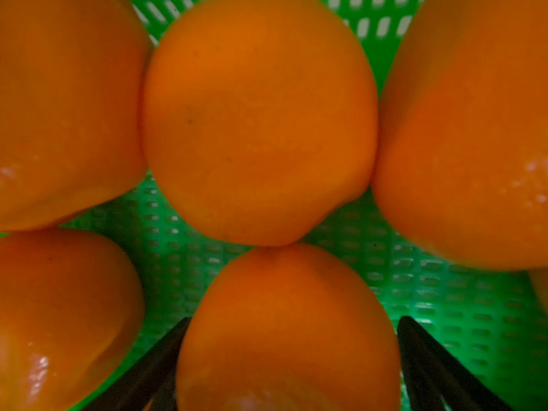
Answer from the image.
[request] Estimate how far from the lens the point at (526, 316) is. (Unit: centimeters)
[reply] 9.4 centimeters.
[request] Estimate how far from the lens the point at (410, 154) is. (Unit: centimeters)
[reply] 5.6 centimeters.
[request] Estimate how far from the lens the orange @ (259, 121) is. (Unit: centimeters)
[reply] 5.6 centimeters.
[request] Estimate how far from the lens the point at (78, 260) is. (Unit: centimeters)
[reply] 10.6 centimeters.
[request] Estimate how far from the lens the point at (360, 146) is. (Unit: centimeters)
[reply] 6.1 centimeters.
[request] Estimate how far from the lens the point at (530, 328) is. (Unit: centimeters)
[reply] 9.5 centimeters.
